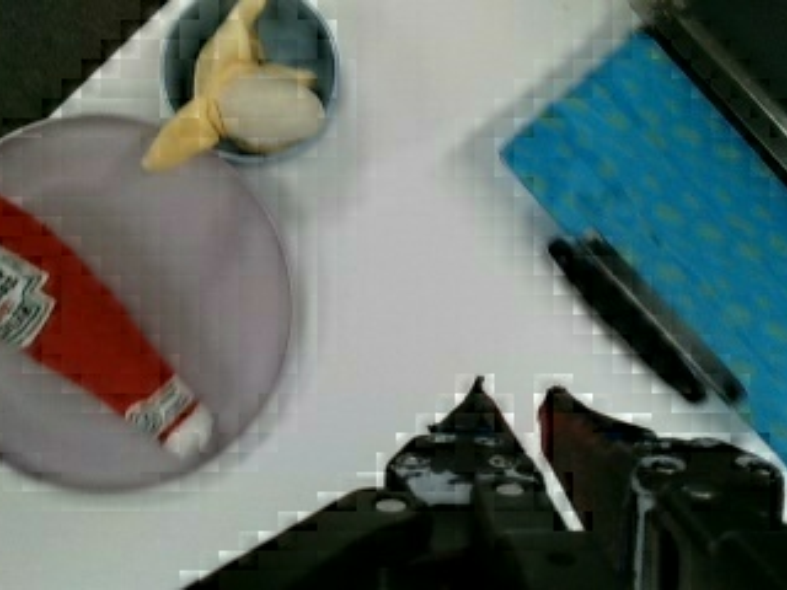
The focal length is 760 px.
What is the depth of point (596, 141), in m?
0.513
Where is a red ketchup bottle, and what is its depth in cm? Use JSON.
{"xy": [6, 274], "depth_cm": 47.1}
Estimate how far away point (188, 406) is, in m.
0.505
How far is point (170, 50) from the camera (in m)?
0.485
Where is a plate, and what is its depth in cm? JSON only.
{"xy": [168, 232], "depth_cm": 50.7}
